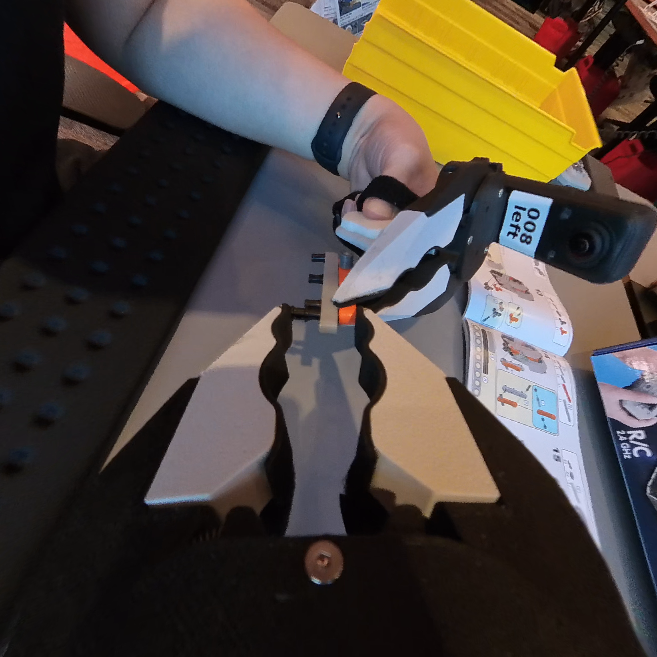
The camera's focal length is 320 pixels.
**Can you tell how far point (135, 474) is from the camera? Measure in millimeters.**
67 millimeters.

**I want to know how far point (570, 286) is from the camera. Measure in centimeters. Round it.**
41 centimeters.

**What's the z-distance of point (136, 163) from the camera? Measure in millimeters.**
247 millimeters.

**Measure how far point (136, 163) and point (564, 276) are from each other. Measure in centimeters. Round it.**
48 centimeters.

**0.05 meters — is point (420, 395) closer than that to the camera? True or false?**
False.

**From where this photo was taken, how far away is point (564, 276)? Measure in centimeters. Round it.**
41 centimeters.

